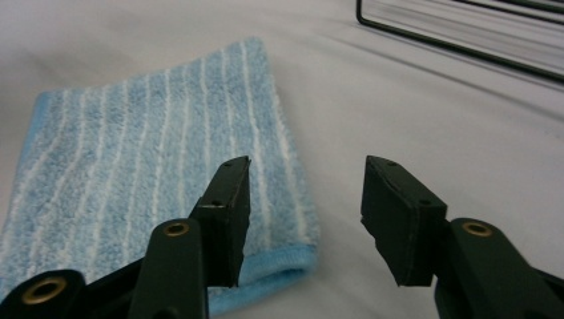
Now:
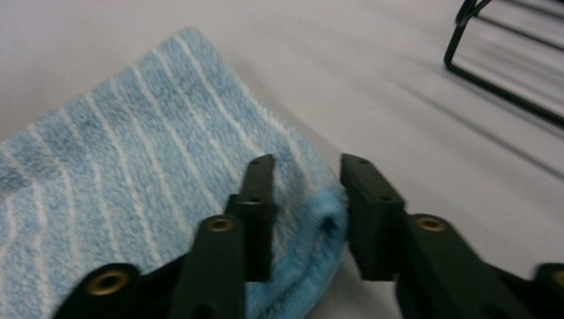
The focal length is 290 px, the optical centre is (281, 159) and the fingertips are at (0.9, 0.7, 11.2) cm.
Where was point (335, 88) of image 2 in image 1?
[284, 45]
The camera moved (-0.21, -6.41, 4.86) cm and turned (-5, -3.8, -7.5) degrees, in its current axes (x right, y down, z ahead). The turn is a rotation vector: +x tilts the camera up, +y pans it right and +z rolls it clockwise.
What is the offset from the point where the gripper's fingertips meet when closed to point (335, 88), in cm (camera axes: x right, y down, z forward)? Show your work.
Same point in image 1: (284, 45)
Lens distortion: small
Corrected for the turn = (284, 45) rotated by (5, 3.8, 7.5) degrees = (321, 17)
Parallax in y = 17 − 88 = -71 px
Pixels from centre = 17 − 159 = -142 px
Depth = (focal length × move down − pixels from centre × move ahead) ÷ parallax = (290 × (-6.41) − (-142) × 4.86) ÷ (-71) = (-1858.9 − (-690.12)) ÷ (-71) = -1168.78 ÷ (-71) = 16.5 cm
Right of the camera = (x − centre x) × depth ÷ focal length = (335 − 281) × 16.5 ÷ 290 = 3.1 cm
Down from the camera = (y − centre y) × depth ÷ focal length = (88 − 159) × 16.5 ÷ 290 = -4.0 cm
Offset = (right, down, depth) − fingertips = (3.1, -4.0, 16.5) − (0.9, 0.7, 11.2) = (2.2, -4.7, 5.3) cm
Between the fingers? no
